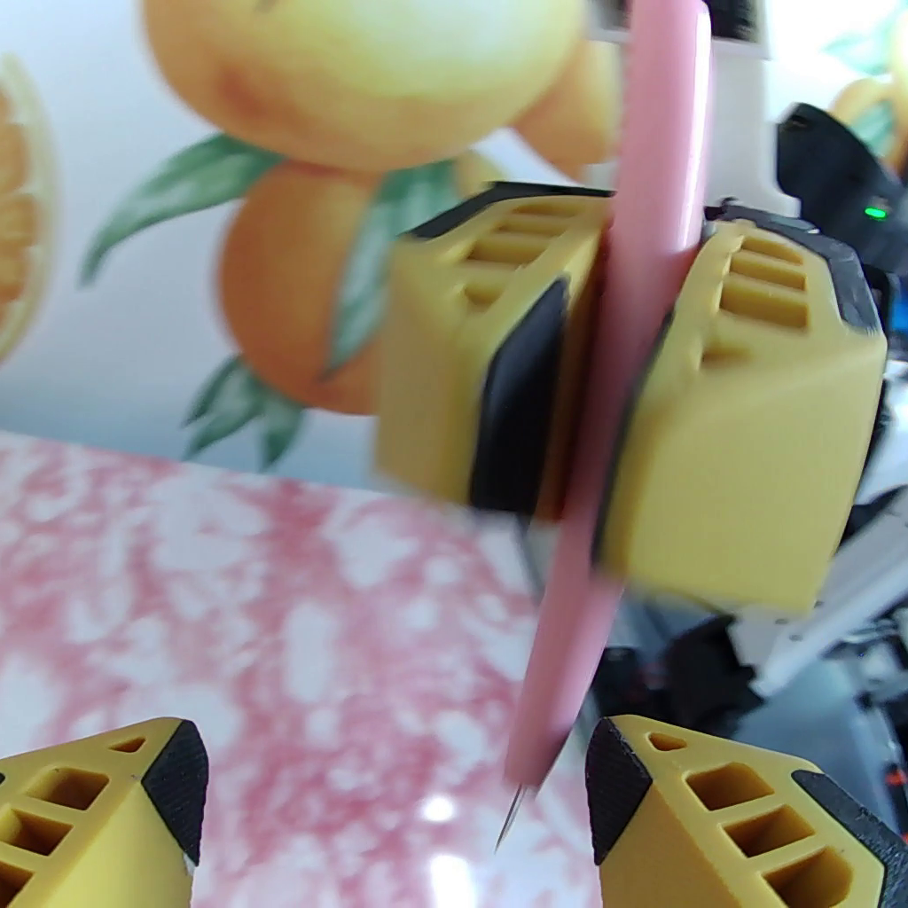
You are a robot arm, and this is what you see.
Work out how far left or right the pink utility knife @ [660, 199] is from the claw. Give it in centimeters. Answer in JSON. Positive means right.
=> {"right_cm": 3.9}
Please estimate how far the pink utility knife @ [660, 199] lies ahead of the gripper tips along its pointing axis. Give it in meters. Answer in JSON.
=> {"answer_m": 0.010}
